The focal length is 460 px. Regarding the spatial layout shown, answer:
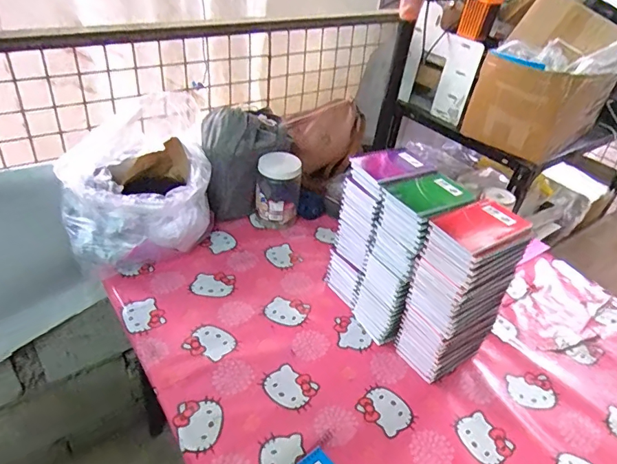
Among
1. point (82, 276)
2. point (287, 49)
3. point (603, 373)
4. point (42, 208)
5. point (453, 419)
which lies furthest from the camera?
point (287, 49)

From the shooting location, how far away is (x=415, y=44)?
1.260m

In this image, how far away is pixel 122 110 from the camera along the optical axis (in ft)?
3.042

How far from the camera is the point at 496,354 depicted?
2.723 ft

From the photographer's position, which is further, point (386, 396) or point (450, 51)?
point (450, 51)

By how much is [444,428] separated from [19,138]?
0.920 m

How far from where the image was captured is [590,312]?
938mm

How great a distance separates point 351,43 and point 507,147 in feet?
1.648

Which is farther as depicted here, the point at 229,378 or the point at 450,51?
the point at 450,51

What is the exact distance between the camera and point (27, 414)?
1120mm

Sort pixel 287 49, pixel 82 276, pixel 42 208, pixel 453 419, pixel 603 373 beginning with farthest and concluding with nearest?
pixel 287 49 → pixel 82 276 → pixel 42 208 → pixel 603 373 → pixel 453 419

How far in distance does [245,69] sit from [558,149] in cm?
81.0

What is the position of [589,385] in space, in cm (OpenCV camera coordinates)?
(49.0, 26.7, 79.6)

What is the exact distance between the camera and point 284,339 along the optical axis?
2.670ft

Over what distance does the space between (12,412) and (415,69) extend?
1.366m

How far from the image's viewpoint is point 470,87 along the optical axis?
118.2 centimetres

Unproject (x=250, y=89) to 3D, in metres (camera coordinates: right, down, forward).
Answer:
(-0.146, -0.354, 1.143)

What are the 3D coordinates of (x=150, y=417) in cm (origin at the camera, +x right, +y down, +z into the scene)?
(-45.6, 53.7, 132.0)

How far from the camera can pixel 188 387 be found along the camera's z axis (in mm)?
712

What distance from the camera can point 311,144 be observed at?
117.2cm

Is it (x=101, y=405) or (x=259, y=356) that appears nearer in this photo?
(x=259, y=356)

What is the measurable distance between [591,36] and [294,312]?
0.893m

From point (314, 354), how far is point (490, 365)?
1.021 feet
